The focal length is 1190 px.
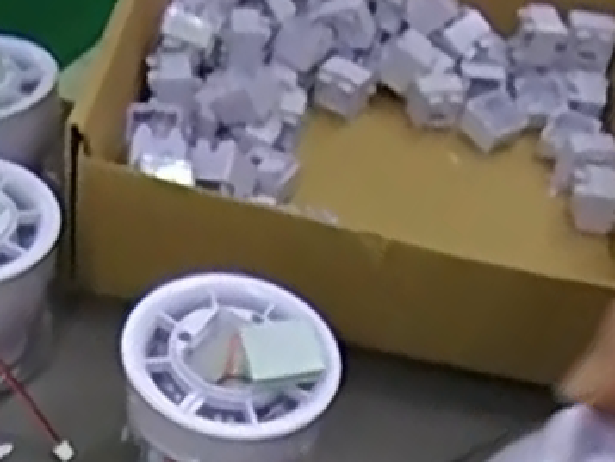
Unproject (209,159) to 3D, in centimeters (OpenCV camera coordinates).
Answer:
(-3.4, -2.4, 40.6)

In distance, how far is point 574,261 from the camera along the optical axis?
460mm

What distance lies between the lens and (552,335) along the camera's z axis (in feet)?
1.22

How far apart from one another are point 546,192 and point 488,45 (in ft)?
0.23

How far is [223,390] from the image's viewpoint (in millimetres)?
308

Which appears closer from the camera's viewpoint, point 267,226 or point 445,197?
point 267,226

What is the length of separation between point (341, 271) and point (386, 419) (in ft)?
0.17

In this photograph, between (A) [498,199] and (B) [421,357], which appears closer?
(B) [421,357]

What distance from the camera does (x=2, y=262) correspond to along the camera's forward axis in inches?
13.29

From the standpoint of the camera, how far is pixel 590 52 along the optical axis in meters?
0.51

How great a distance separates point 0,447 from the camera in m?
0.34

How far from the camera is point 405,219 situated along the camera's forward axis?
485 mm

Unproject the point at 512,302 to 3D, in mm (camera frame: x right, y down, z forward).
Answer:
(61, 21, 362)

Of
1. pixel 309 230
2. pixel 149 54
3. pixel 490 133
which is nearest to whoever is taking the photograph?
pixel 309 230

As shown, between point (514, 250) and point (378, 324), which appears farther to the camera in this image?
point (514, 250)

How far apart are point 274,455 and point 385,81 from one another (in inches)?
8.93

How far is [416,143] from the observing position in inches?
19.46

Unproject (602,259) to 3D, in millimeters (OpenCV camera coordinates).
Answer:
(109, 11, 452)

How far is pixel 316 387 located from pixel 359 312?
2.63 inches

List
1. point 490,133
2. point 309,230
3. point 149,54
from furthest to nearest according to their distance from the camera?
point 490,133, point 149,54, point 309,230

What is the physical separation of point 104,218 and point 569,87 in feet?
0.75

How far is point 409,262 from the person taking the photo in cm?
35.7
